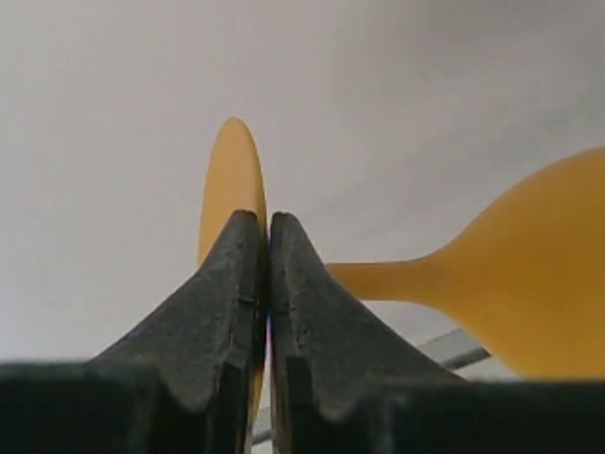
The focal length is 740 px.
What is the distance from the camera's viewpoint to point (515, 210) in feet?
0.618

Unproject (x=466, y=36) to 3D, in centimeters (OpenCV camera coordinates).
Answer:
(8.0, -9.3, 35.7)

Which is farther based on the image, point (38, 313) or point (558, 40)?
point (38, 313)

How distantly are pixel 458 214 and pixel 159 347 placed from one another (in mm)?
405

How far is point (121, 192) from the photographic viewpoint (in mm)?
433

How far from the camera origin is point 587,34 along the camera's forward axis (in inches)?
14.21

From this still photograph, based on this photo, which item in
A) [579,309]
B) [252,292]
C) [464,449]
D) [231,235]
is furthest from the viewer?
[579,309]

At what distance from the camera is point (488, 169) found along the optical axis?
43.8cm

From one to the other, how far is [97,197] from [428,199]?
0.200 meters

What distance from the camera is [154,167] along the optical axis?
0.418 metres

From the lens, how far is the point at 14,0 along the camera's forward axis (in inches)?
12.69

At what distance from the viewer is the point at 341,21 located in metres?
0.344

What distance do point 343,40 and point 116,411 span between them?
1.101 feet

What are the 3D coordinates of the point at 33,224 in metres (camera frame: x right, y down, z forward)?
(-0.167, -0.002, 0.452)

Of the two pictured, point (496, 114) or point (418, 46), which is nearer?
point (418, 46)

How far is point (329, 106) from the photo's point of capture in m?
0.389

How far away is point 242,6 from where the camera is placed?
33.3 cm

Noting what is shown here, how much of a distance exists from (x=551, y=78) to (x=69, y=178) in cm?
27.1

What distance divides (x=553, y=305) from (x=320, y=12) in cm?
20.8

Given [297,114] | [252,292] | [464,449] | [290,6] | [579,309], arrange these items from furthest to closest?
[297,114] → [290,6] → [579,309] → [252,292] → [464,449]

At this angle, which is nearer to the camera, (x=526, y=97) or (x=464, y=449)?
(x=464, y=449)

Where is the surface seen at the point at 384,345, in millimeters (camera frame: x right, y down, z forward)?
(9, 13, 86)

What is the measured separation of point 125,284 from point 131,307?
0.030m
